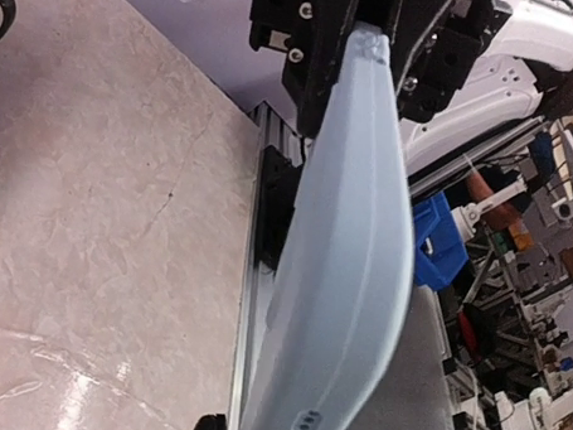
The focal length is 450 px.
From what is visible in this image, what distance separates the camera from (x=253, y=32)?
0.638ft

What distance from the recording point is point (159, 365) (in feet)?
0.915

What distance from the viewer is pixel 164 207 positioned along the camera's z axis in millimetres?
365

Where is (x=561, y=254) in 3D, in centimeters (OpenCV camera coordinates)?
(238.0, 33.8, 334.9)

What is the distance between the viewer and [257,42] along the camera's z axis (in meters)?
0.199

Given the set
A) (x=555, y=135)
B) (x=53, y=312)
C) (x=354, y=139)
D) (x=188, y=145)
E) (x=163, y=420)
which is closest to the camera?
(x=354, y=139)

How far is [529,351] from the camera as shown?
3006mm

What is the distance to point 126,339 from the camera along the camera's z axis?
0.878 ft

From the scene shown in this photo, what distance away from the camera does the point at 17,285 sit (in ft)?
0.718

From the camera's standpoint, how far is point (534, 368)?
292.6cm

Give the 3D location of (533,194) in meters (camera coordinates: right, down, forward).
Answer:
(0.465, -0.036, 0.751)

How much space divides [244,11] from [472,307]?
331.7 cm

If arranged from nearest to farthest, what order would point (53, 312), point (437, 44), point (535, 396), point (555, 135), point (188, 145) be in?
point (437, 44)
point (53, 312)
point (188, 145)
point (555, 135)
point (535, 396)

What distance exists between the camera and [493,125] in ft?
2.214

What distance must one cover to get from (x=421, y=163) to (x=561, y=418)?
0.661m

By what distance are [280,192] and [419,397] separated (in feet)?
1.239

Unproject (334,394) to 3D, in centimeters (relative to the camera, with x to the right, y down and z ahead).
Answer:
(0.6, 2.2, 5.1)

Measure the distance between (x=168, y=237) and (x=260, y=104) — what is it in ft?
1.243

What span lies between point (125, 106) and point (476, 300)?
3709mm

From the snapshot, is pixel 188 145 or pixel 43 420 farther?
pixel 188 145

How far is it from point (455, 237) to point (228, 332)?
0.631 metres

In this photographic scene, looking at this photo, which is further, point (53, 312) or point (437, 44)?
point (53, 312)

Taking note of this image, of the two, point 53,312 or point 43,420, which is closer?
point 43,420
